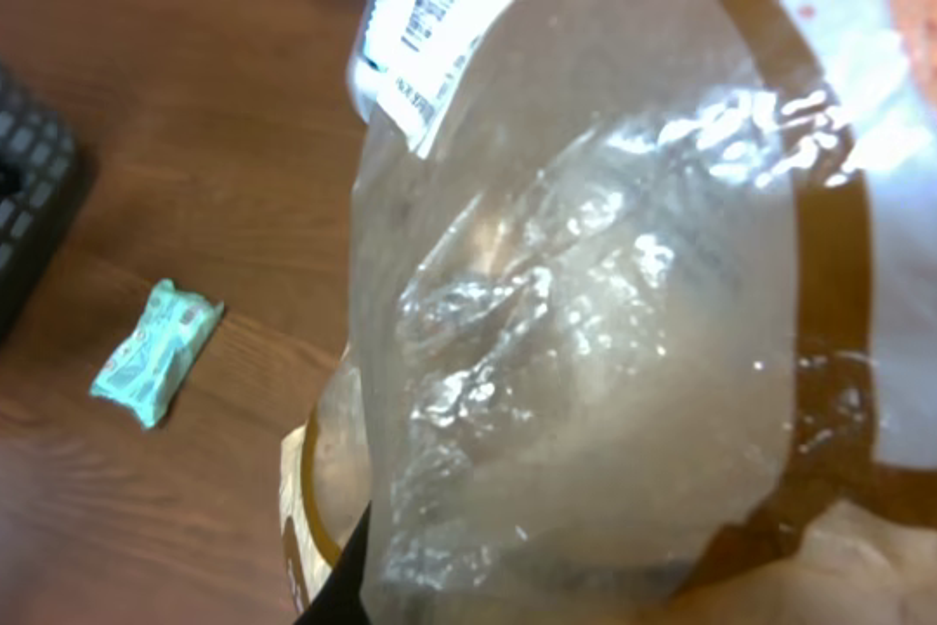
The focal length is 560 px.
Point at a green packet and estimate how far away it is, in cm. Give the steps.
Location: (139, 381)
Endpoints: (124, 405), (193, 294)
Apparent span = sqrt((193 - 124)^2 + (405 - 294)^2) = 131 px
Actual span: about 11.4 cm
Distance = focal length * actual span / apparent span = 560 * 11.4 / 131 = 48.7 cm
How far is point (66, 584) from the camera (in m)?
0.480
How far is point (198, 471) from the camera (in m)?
0.489
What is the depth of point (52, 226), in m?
0.599
